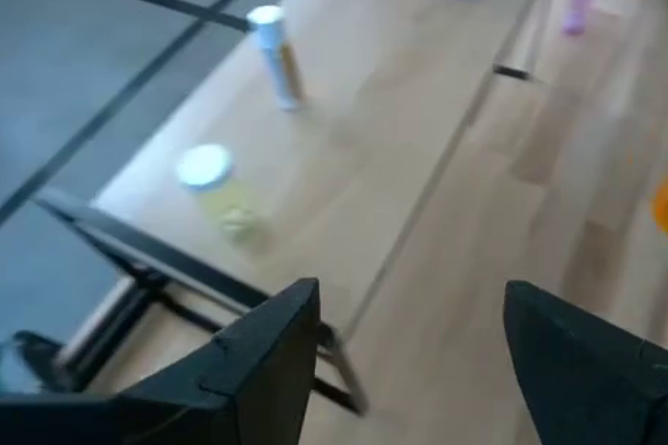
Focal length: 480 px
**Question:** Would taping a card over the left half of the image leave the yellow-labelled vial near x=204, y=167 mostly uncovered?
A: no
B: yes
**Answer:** A

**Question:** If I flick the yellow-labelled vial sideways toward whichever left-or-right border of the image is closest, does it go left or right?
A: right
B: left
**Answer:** B

